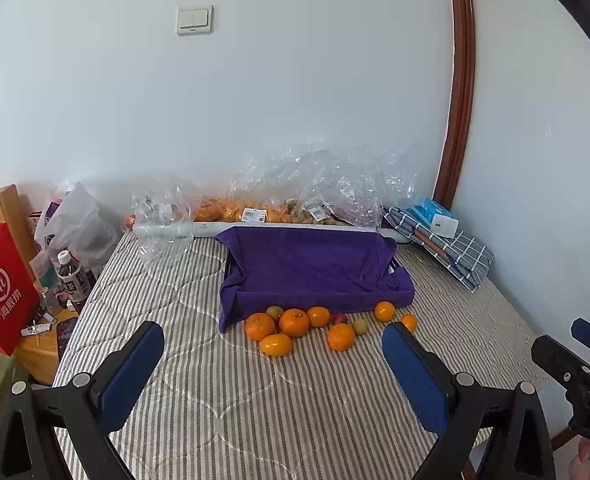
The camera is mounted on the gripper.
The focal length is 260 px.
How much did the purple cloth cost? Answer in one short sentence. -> I can't tell its price from the photo.
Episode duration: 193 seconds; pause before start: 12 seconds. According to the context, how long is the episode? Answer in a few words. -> 193 seconds
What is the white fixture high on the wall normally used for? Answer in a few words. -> Switching lights on and off
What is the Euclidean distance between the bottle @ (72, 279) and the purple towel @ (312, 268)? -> ~50 centimeters
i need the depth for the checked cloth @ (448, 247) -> ~52 centimeters
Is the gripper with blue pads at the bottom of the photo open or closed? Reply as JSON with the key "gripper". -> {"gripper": "open"}
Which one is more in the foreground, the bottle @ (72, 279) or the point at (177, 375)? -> the point at (177, 375)
